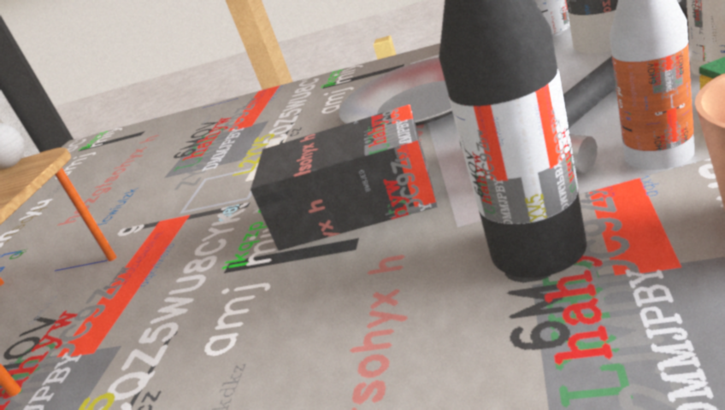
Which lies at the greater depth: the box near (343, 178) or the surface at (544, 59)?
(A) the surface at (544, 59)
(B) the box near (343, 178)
(B)

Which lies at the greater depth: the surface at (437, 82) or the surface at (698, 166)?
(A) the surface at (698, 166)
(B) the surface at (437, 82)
(B)

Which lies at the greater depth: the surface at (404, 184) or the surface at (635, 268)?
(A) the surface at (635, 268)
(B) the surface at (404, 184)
(B)

